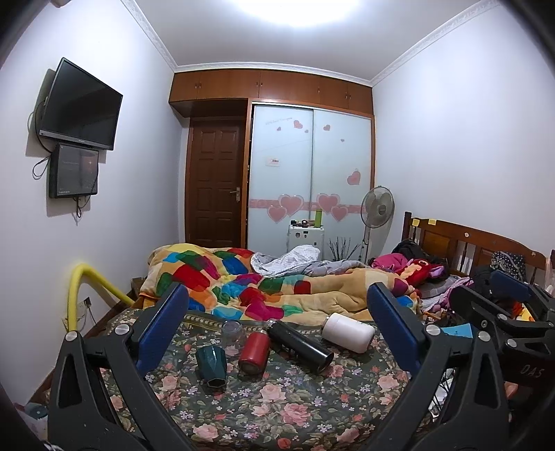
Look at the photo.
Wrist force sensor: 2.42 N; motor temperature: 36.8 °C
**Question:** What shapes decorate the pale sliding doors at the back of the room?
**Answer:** They are decorated with pink hearts.

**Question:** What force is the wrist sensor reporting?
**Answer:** The wrist sensor is reporting 2.42 N.

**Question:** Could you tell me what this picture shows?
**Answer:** A black gripper reaches toward a few faceted objects on a patterned surface, with a colourful blanket, a door, a fan and wall-mounted screens in the room behind.

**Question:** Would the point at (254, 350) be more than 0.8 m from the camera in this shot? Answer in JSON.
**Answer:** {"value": false}

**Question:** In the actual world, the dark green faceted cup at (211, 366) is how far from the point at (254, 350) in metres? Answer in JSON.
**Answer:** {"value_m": 0.11}

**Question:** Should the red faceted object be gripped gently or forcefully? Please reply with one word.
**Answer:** Gently

